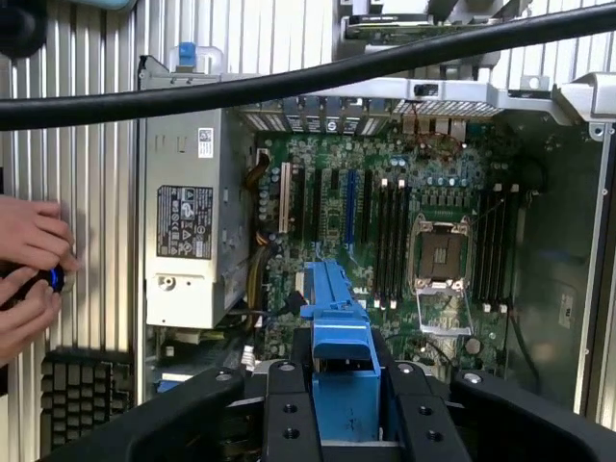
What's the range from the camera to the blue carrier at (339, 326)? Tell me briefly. Estimated at 12.3 cm.
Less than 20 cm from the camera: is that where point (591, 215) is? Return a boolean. false
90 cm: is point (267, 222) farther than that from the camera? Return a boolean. false
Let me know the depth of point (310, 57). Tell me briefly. I'd estimate 47.5 cm.
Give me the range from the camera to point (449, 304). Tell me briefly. Depth: 48.3 cm.
